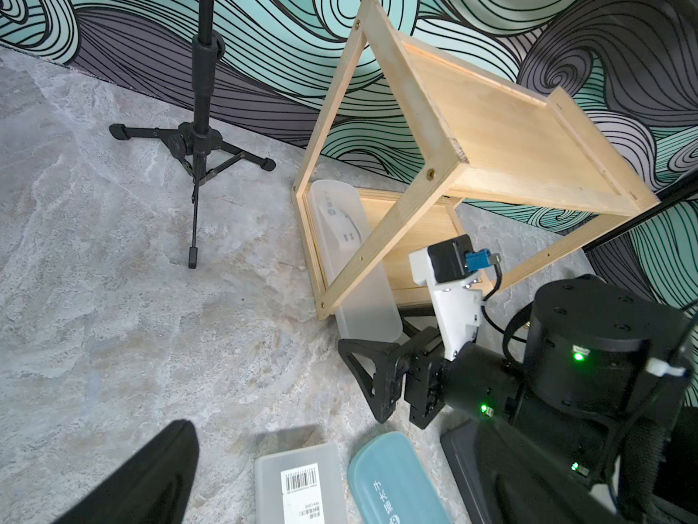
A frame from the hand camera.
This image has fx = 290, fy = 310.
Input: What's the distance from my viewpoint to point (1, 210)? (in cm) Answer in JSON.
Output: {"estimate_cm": 25}
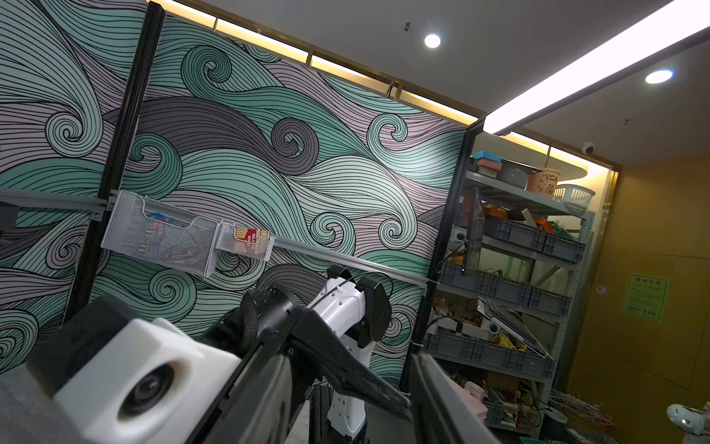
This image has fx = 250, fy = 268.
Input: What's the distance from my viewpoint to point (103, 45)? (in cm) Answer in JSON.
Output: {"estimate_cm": 61}
